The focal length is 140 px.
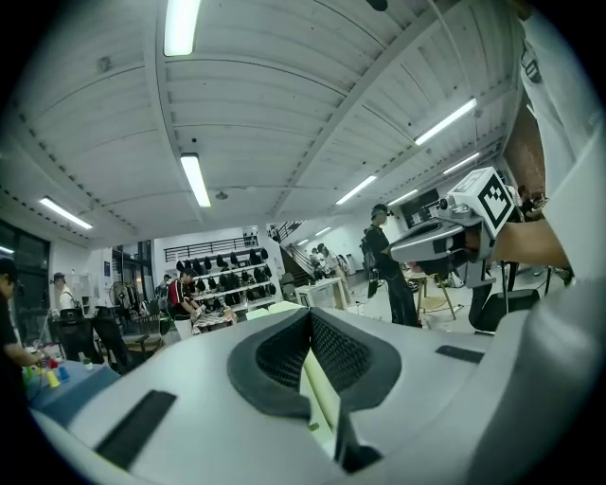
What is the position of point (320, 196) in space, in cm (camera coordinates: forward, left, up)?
(395.1, -43.8, 120.9)

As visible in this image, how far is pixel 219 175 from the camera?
2.04 metres

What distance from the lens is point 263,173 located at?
7.792 feet

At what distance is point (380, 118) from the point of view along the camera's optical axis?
5.338 ft

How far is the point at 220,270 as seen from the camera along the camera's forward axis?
2760mm

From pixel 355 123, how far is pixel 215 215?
356.8 centimetres

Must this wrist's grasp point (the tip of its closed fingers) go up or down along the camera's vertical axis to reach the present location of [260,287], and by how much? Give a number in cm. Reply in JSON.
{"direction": "down", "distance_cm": 102.5}

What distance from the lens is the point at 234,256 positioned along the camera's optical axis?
9.503ft

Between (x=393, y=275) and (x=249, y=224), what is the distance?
3600mm

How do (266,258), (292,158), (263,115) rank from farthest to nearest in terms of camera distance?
(266,258), (292,158), (263,115)

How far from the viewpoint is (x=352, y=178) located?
3306 mm

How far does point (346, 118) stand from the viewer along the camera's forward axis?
4.653 ft

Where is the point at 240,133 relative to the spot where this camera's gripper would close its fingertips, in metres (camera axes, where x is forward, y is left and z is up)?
(1.330, 0.810, 1.363)

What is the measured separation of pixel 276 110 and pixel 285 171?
1.22m

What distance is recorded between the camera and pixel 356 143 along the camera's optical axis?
2129 millimetres

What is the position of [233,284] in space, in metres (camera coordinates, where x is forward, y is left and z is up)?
(2.791, 1.526, -0.973)

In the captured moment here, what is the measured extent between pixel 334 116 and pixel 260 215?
312.8 centimetres

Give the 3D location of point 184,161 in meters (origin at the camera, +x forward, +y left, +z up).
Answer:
(1.146, 1.290, 0.830)

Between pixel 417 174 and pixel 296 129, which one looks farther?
pixel 417 174

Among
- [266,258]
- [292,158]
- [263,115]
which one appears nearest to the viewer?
[263,115]

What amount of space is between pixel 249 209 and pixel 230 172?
5.103 feet

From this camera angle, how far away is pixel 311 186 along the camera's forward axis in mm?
3249

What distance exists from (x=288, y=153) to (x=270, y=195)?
128.7 centimetres

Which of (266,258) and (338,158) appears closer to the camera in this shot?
(338,158)

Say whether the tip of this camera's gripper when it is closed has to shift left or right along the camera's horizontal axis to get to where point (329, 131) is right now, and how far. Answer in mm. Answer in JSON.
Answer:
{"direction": "right", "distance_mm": 324}

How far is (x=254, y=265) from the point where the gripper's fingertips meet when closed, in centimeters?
320.1

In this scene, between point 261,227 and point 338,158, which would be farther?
point 261,227
